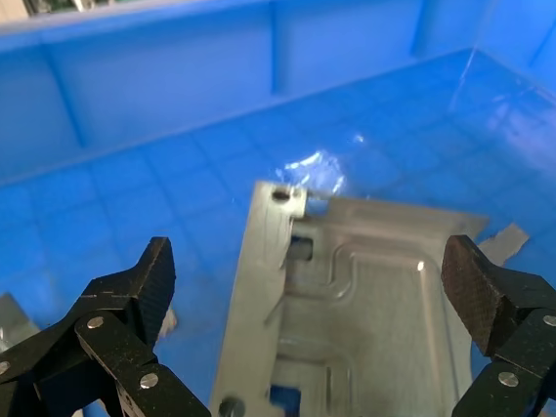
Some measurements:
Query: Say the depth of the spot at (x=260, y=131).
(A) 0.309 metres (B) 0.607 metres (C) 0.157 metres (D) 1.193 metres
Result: A
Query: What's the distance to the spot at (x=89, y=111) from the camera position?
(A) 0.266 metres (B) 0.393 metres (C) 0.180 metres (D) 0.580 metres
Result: A
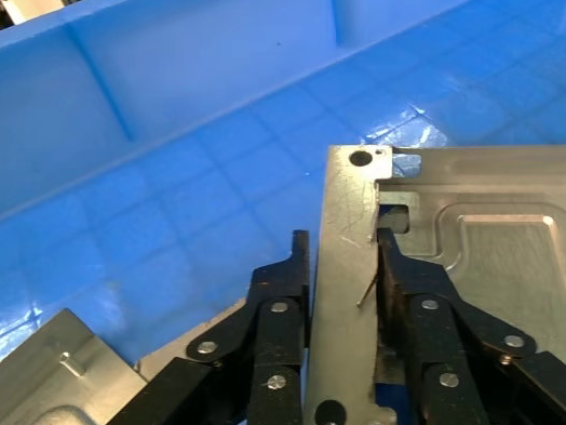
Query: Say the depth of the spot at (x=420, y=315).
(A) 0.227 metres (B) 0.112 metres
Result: B
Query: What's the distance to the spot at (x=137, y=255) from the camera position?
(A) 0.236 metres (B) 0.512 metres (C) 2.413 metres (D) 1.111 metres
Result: A
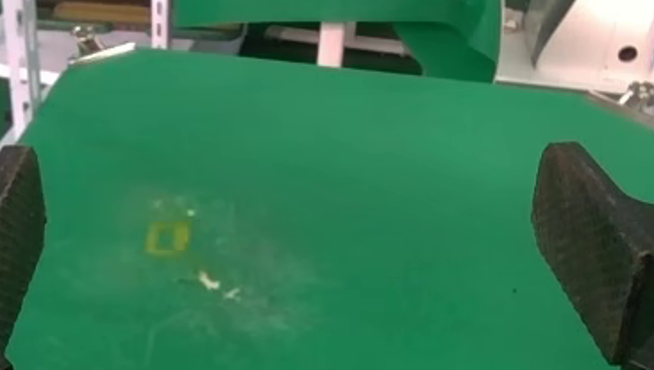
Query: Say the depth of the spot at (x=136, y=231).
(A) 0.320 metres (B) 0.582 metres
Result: B
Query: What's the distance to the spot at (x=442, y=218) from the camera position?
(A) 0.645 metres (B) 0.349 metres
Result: A
